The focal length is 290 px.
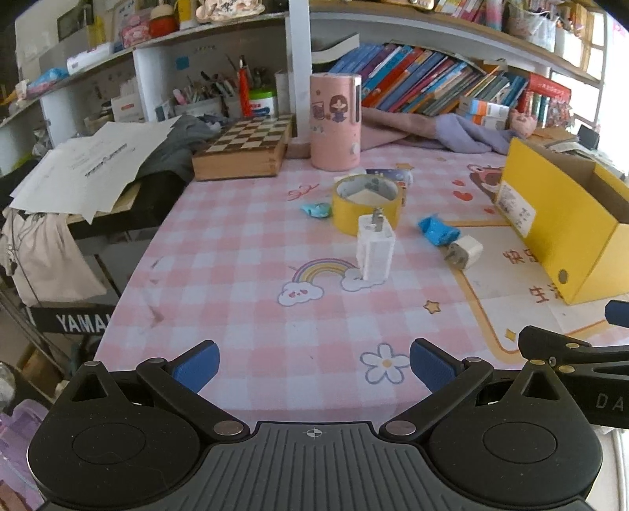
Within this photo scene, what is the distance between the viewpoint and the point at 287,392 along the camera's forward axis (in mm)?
202

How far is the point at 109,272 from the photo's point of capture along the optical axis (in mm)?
967

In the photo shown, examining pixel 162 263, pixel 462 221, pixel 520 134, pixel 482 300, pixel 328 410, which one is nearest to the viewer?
pixel 328 410

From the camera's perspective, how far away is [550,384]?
0.211 feet

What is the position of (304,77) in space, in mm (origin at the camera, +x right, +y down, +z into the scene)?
(-26, -412, 528)

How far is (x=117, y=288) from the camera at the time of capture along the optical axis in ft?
3.359

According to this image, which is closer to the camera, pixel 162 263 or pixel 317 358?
pixel 317 358

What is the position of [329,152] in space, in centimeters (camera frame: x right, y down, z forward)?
(2.1, -19.2, 44.9)

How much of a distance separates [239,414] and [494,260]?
310 millimetres

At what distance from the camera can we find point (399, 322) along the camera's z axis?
0.806 feet

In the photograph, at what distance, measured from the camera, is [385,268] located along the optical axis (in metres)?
0.273

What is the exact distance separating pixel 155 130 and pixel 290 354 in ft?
1.774

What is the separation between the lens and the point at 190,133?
1.590 ft

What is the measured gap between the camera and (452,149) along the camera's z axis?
562 millimetres

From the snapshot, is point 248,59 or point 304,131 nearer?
point 304,131

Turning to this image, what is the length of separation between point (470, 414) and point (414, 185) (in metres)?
0.429

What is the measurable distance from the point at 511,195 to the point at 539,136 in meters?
0.492

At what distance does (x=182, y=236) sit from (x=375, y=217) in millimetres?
242

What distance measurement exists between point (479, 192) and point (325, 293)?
0.342 metres

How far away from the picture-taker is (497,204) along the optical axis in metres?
0.384

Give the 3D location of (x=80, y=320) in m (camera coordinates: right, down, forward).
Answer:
(-0.787, 0.167, 0.740)

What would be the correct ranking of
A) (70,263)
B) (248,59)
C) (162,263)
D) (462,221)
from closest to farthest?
(162,263) < (462,221) < (70,263) < (248,59)

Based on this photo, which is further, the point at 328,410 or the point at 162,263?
the point at 162,263
